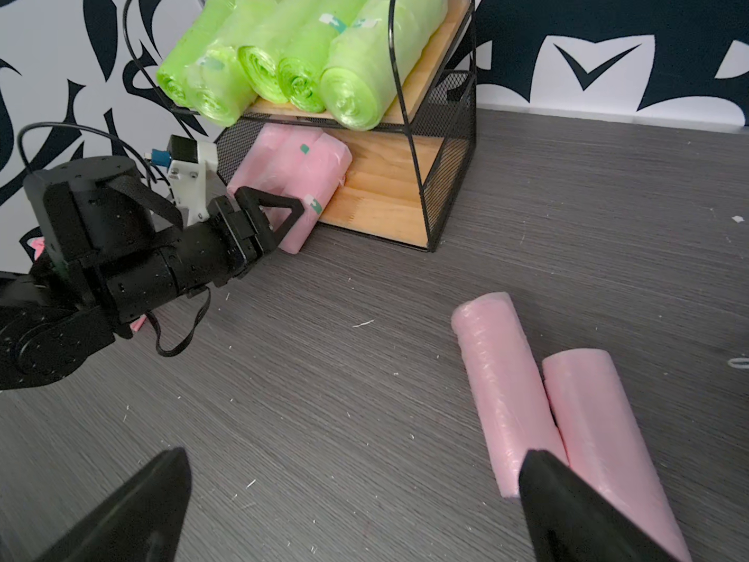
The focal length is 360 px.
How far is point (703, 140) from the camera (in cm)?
37.3
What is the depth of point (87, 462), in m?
0.393
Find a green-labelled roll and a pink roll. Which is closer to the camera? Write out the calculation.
Green-labelled roll: at (261, 48), depth ≈ 28.8 cm
Pink roll: at (515, 414), depth ≈ 25.5 cm
Comparison: 25.5 < 28.8
Answer: pink roll
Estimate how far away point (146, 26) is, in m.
0.567
